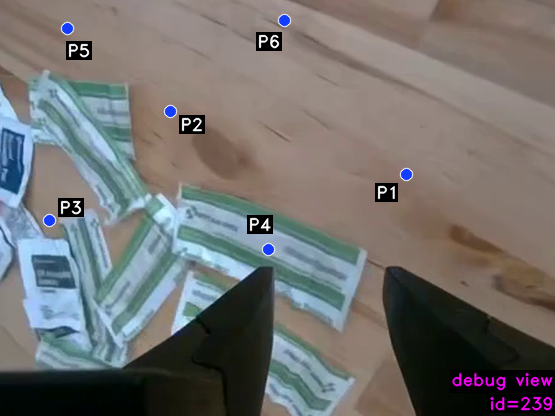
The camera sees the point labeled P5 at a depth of 0.206 m.
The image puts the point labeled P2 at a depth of 0.181 m.
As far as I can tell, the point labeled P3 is 0.240 m from the camera.
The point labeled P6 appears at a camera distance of 0.147 m.
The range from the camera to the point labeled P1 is 0.135 m.
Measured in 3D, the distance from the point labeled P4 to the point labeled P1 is 0.064 m.
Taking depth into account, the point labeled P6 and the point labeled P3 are 0.182 m apart.
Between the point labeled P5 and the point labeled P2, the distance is 0.079 m.
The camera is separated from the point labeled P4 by 0.167 m.
